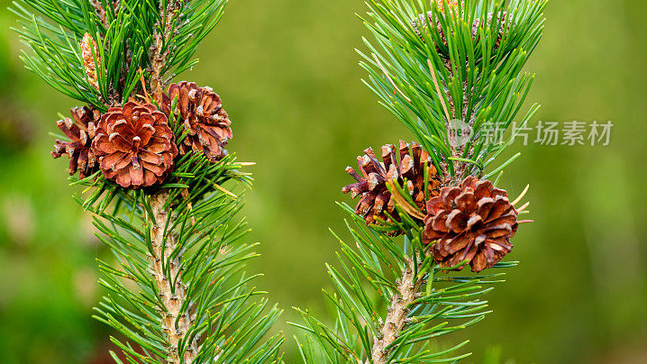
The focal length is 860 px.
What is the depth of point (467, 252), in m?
0.341
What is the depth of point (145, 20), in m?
0.369
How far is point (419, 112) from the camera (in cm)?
36.3
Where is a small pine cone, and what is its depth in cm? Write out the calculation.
Position in the image: (469, 224)
Opposite edges: (425, 244), (513, 206)
Apparent span = √((513 − 425)² + (244 − 206)²) = 96 px
Physical span ≈ 3.8 cm
Distance = focal length × physical span / apparent span = 860 × 3.8 / 96 = 34.0 cm
